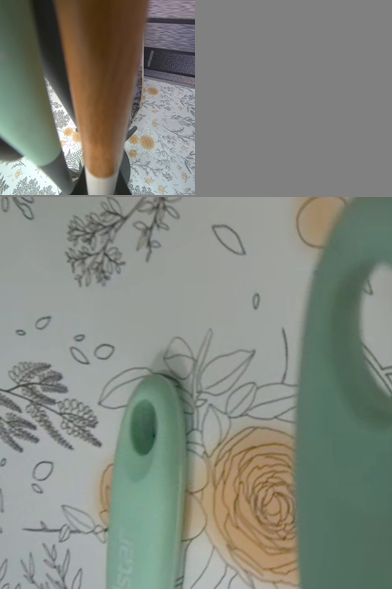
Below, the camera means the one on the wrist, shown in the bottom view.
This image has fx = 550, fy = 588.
I'd like the distance from the camera to the spot at pixel x=14, y=427.
Options: 132mm | 264mm | 372mm | 187mm
187mm

what depth is the spot at pixel x=53, y=469 at
Options: 272mm | 180mm
180mm

Measure the spot at pixel x=69, y=467 to the spot at pixel x=254, y=359, straight line.
Options: 115mm | 69mm
69mm

